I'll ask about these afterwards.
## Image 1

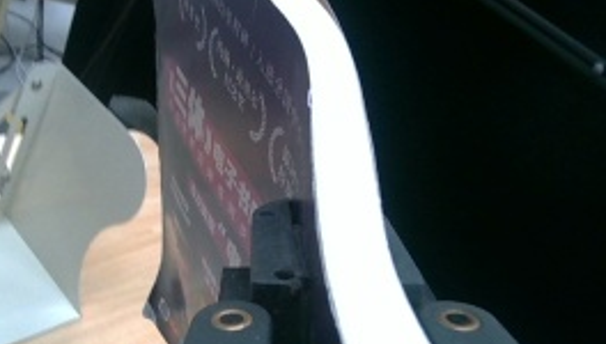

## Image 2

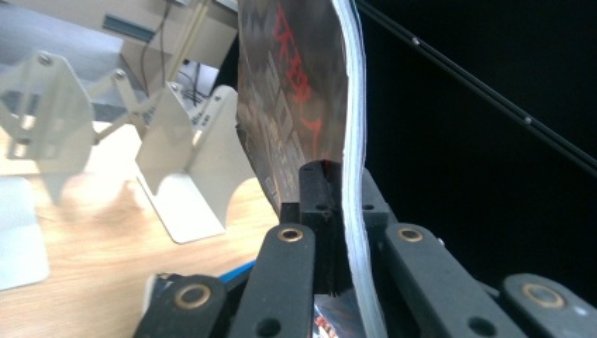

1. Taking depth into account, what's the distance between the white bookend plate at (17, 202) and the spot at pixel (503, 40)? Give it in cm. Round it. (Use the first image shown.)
104cm
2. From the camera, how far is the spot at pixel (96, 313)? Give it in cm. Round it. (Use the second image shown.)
29cm
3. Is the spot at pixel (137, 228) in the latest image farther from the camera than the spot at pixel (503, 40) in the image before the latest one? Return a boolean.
False
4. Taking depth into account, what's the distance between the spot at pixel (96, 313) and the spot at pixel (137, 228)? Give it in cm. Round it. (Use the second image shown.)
11cm
